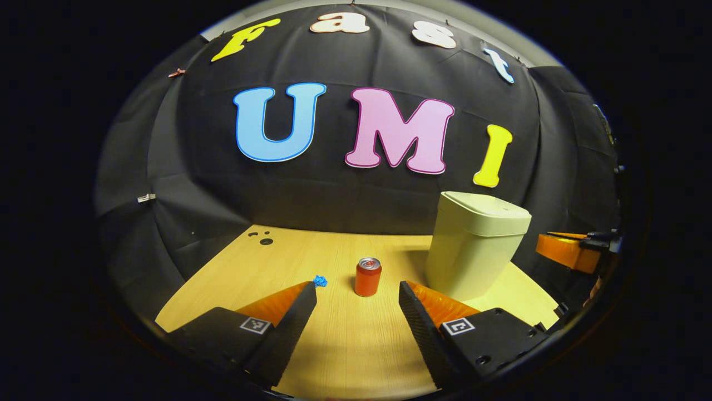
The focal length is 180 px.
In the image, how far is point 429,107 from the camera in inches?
19.53

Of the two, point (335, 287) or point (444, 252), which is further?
point (335, 287)

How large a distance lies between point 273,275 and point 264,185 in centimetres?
38.1

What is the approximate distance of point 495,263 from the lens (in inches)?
11.33

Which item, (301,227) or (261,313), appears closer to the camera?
(261,313)

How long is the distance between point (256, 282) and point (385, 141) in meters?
0.635

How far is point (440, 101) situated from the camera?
1.567 ft

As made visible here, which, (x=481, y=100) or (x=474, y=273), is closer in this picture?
(x=474, y=273)

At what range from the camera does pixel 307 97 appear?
0.482m

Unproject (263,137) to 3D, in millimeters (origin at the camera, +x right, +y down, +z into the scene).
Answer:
(-323, -271, 520)

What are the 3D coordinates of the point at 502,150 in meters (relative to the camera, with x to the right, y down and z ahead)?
(0.605, -0.260, 0.521)

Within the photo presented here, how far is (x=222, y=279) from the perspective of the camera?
1.183ft

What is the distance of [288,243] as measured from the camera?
0.629 meters

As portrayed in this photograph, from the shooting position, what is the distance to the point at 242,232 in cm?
70.4

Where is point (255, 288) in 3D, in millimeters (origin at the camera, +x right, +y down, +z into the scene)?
(-269, 250, 368)

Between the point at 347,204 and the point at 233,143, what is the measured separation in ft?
1.721

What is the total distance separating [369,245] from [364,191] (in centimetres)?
23.7

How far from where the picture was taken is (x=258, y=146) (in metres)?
0.531

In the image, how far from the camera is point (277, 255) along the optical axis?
1.790ft

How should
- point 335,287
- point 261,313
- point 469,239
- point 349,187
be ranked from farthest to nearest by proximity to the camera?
point 349,187, point 335,287, point 469,239, point 261,313

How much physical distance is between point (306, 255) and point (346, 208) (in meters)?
0.249

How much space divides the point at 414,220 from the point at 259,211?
0.645 meters

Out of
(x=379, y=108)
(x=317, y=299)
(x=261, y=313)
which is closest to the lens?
(x=261, y=313)
